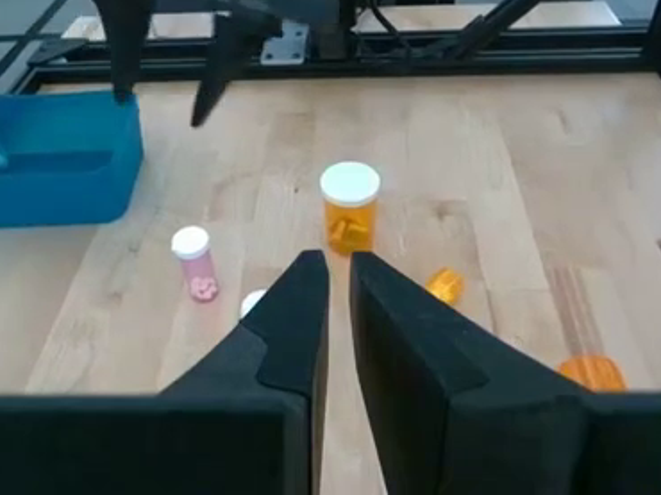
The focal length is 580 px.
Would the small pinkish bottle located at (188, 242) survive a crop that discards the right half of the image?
yes

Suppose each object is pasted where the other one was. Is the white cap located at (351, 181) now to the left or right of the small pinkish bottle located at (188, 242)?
left

